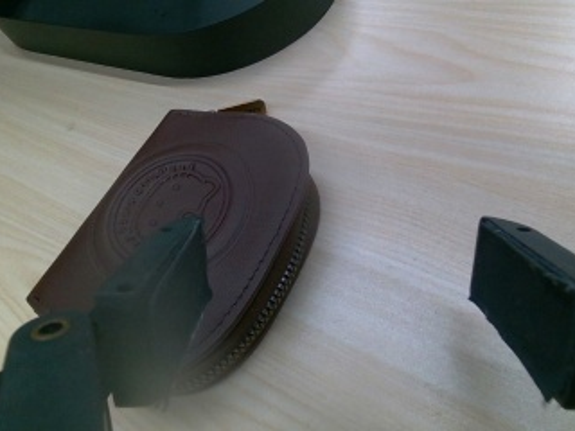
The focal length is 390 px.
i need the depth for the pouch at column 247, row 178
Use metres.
0.144 metres
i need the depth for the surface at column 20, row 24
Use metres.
0.268 metres
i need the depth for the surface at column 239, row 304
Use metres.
0.119 metres
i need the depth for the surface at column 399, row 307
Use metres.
0.133 metres
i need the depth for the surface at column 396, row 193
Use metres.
0.155 metres
